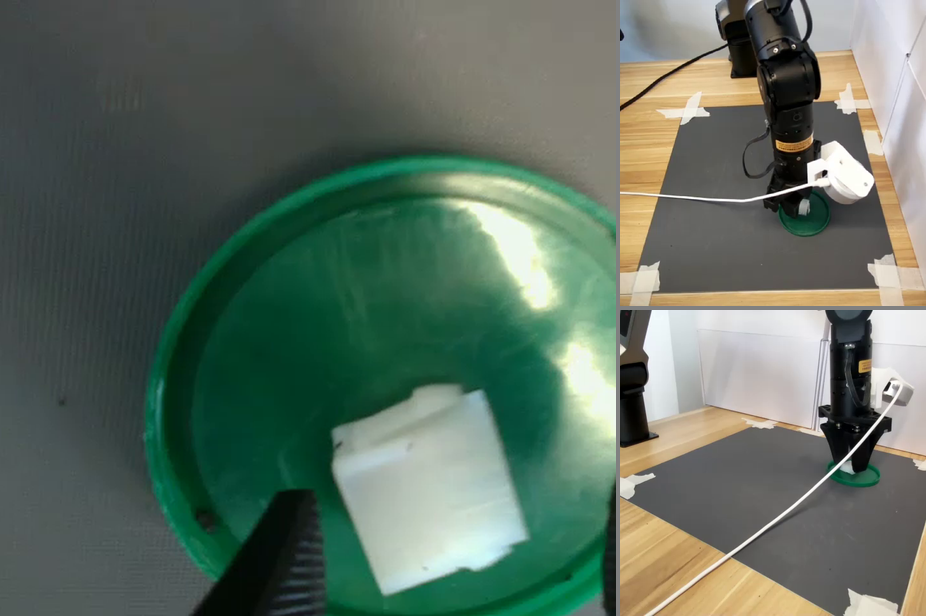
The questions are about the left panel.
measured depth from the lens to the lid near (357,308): 12.4cm
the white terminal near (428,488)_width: 2.6cm
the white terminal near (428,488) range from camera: 12.6cm
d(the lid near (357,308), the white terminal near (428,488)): 3.0cm
